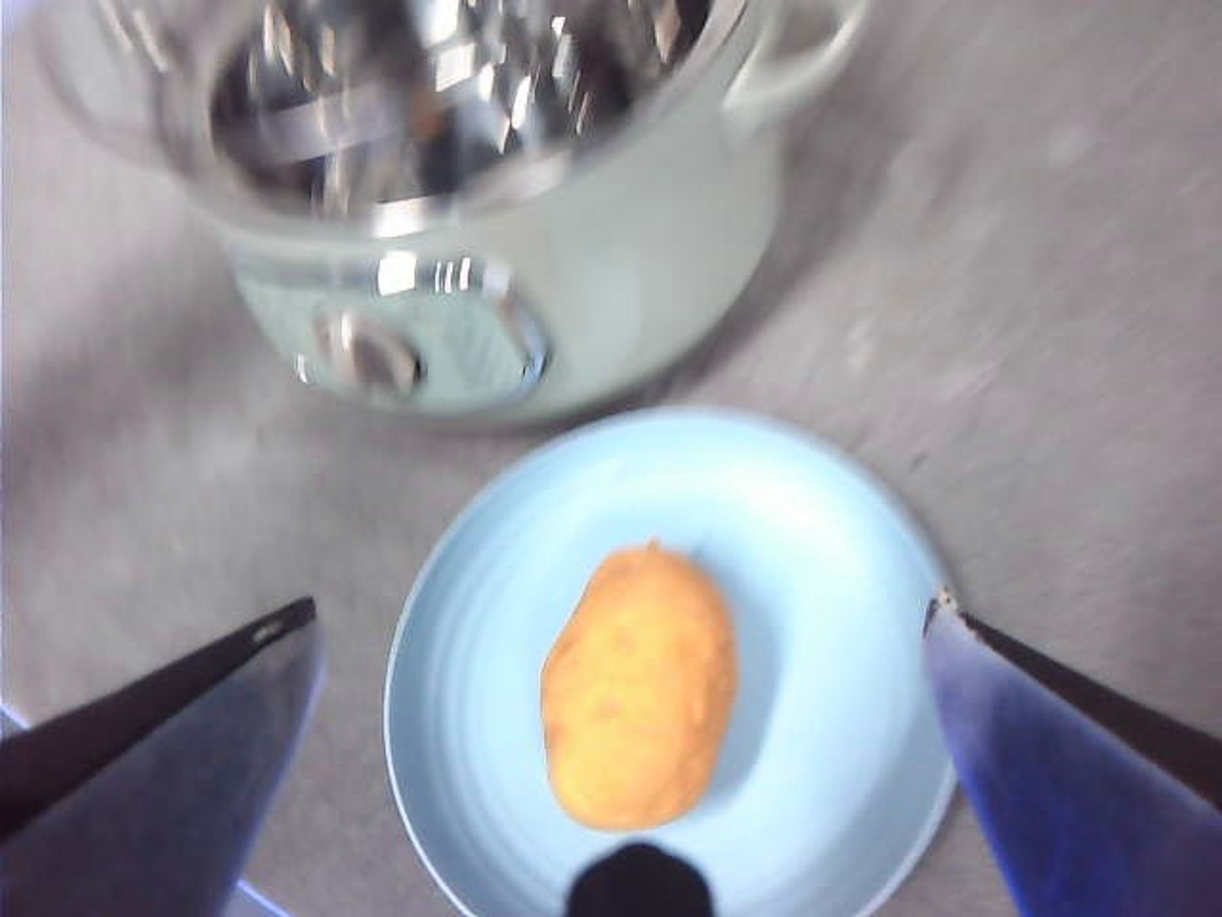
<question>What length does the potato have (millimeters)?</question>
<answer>92</answer>
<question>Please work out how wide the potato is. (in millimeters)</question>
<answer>65</answer>
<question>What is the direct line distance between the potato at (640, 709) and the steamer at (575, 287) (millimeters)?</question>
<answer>148</answer>
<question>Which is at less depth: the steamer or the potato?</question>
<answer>potato</answer>
